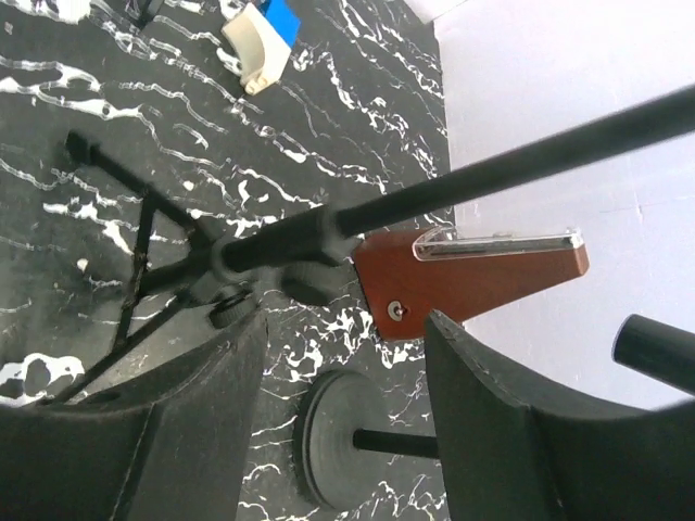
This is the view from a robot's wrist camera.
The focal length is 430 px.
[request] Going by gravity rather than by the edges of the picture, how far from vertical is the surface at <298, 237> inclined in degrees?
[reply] 9°
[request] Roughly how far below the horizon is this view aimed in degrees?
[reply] 37°
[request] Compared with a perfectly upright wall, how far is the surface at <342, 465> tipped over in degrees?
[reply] 84°
